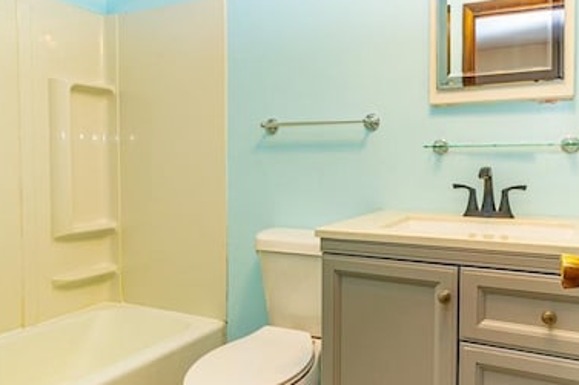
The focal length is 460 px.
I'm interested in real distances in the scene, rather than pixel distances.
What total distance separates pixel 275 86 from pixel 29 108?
1.08m

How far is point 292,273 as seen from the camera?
68.3 inches

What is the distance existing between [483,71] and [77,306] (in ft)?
6.89

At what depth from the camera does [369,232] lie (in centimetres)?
128

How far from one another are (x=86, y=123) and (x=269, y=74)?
983 mm

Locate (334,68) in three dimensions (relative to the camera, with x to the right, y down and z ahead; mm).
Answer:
(184, -498, 1822)

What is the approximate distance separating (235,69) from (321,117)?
0.48 meters

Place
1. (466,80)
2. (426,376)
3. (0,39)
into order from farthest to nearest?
(0,39) → (466,80) → (426,376)

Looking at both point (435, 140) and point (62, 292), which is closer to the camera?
point (435, 140)

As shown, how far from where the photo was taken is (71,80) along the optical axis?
7.50 feet

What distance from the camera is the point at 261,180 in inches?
79.9

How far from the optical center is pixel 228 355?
5.07 ft

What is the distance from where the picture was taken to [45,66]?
2.20 metres

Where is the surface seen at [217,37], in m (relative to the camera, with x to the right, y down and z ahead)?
(-0.31, -0.70, 2.11)

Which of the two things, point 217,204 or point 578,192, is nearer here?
point 578,192

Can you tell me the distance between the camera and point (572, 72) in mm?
1352

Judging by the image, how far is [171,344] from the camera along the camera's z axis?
1956 millimetres

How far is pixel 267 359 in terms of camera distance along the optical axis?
1.50m

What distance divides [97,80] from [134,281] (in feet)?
3.34

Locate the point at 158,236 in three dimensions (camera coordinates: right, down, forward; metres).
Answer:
(-0.62, 0.21, 2.34)

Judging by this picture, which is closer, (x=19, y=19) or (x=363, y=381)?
(x=363, y=381)

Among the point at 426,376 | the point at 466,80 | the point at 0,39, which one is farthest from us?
the point at 0,39

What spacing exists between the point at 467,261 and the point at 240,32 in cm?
144
